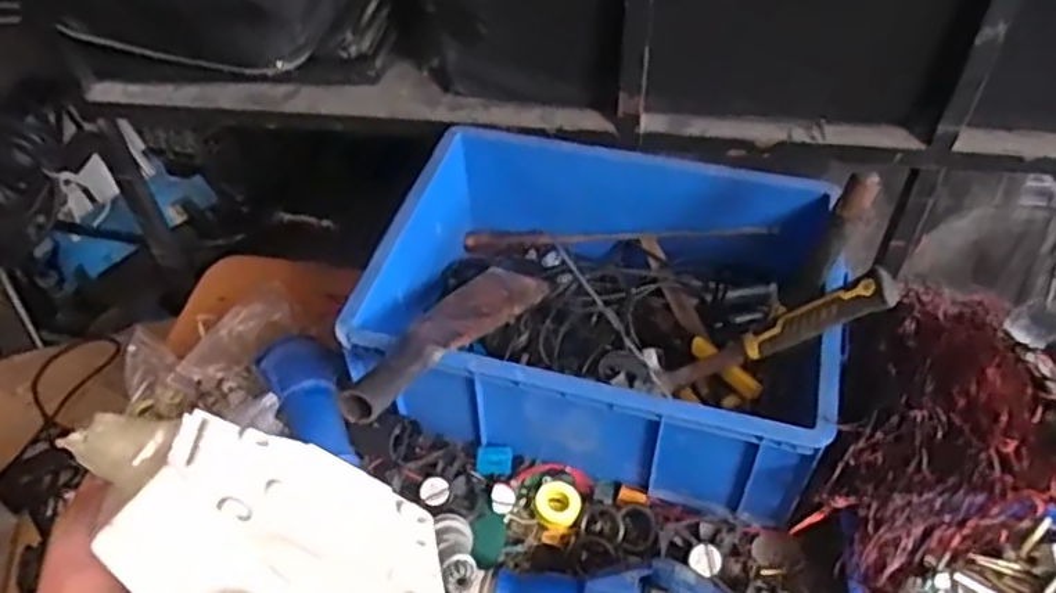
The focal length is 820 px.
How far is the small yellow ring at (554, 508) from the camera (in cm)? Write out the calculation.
Edges: (558, 480), (558, 530)
Actual span across the view: about 5.2 cm
Span in pixels = 530 - 480 = 50 px
Depth = focal length * actual span / span in pixels = 820 * 5.2 / 50 = 85.3 cm
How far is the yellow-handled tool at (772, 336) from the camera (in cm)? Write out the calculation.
Edges: (669, 391), (893, 277)
Actual span across the view: about 25.1 cm
Span in pixels = sqrt((893 - 669)^2 + (391 - 277)^2) = 251 px
Depth = focal length * actual span / span in pixels = 820 * 25.1 / 251 = 82.0 cm
